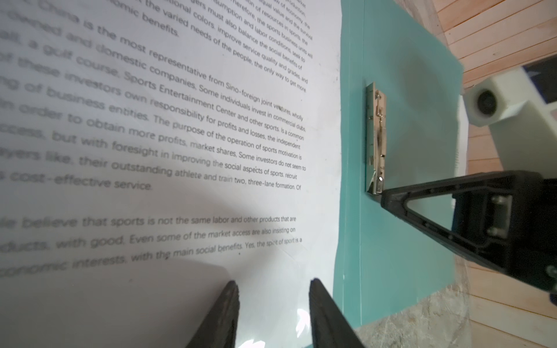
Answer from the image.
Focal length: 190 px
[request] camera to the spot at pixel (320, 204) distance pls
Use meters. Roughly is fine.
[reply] 0.13 m.
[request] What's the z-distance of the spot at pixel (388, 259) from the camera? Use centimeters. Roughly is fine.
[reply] 19 cm.
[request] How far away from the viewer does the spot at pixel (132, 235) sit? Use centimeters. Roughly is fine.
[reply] 7 cm.
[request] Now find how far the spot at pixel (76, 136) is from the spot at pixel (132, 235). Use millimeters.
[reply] 36 mm.
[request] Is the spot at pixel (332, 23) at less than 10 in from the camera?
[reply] Yes.
